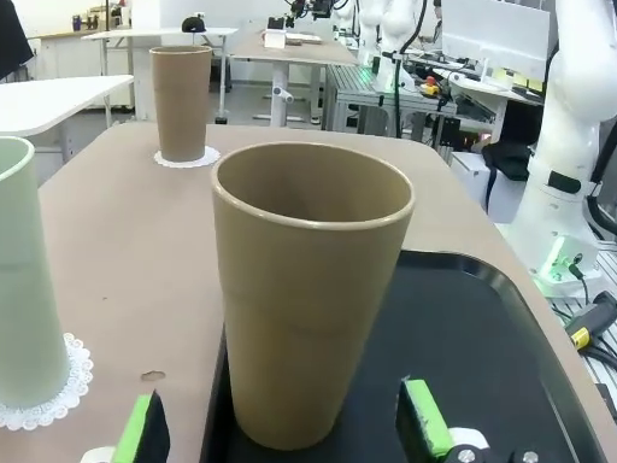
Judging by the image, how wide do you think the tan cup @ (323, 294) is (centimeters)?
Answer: About 7.0 cm.
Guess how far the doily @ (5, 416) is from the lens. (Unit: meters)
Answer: About 0.238 m.
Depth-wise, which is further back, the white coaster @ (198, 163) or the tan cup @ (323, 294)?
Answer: The white coaster.
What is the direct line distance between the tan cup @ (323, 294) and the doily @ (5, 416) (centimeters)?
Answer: About 23.0 cm.
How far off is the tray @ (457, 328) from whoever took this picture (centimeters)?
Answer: About 33.6 cm.
